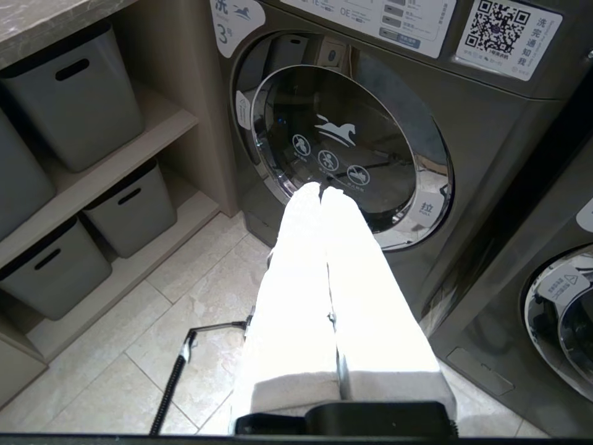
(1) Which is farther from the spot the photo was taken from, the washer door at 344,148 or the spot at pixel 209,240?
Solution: spot at pixel 209,240
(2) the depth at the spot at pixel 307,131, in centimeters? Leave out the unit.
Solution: 87.7
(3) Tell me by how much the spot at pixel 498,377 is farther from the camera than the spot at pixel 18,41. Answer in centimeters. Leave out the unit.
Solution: 35.6
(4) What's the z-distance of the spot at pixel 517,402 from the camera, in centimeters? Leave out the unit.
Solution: 105.6
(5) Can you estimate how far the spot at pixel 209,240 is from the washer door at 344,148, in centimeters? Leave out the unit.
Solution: 76.6
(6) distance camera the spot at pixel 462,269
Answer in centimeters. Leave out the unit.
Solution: 95.9
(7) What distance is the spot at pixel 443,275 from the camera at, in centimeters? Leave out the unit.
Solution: 96.7
